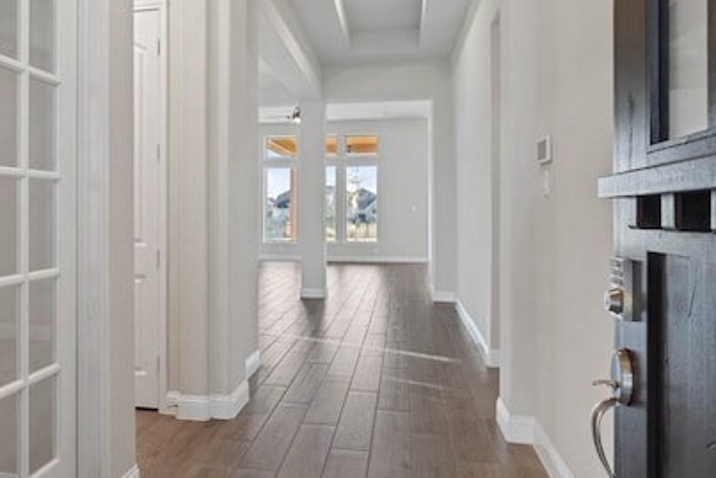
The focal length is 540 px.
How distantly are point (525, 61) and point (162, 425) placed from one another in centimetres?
268

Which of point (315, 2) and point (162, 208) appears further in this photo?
point (315, 2)

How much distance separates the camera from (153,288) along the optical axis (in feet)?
9.78

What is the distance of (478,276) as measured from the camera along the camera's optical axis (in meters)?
4.79

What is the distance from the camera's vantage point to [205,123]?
282 centimetres

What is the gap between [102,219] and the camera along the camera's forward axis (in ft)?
6.08

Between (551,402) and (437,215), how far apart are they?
14.4 feet

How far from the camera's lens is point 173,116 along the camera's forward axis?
2879 mm

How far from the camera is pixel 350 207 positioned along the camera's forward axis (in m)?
11.5

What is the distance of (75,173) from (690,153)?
1803 millimetres

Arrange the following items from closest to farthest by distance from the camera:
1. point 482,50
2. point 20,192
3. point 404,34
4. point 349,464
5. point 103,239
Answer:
1. point 20,192
2. point 103,239
3. point 349,464
4. point 482,50
5. point 404,34

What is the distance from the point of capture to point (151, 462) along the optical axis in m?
2.45

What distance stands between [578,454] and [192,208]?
6.86 feet

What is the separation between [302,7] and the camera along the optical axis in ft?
16.1

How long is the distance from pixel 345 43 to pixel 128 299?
473 centimetres

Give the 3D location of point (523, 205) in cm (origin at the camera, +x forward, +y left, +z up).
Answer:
(284, -82, 18)

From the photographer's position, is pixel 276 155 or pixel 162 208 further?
pixel 276 155

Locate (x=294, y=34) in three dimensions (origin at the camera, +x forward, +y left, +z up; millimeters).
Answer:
(4947, 618, 1934)

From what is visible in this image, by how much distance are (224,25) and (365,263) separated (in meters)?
8.51

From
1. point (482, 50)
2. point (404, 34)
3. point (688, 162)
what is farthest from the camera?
point (404, 34)

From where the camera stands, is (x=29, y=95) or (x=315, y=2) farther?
(x=315, y=2)

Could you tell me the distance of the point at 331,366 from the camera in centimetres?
398

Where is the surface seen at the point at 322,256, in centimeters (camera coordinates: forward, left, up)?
(699, 49, -22)
